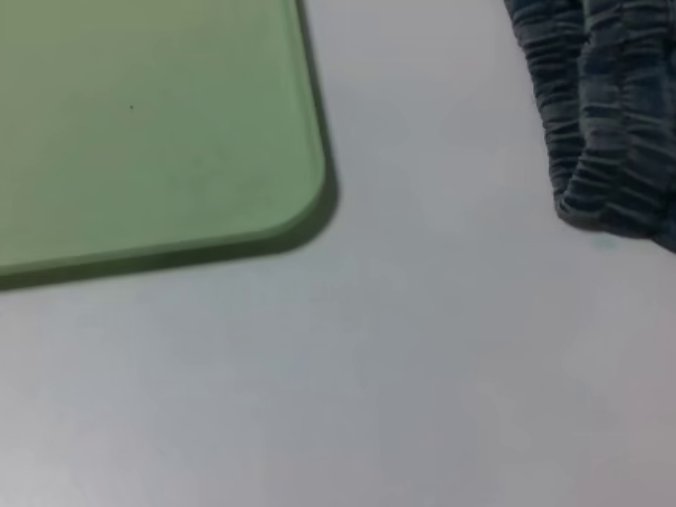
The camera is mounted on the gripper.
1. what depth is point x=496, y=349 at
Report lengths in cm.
About 35.5cm
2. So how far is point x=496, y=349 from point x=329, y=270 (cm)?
About 7.0cm
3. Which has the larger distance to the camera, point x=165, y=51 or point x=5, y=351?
Point x=165, y=51
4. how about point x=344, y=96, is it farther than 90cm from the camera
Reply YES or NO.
NO
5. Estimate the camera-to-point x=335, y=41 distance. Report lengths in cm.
About 42.5cm
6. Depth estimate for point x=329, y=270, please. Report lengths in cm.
About 37.1cm
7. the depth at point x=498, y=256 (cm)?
About 37.3cm
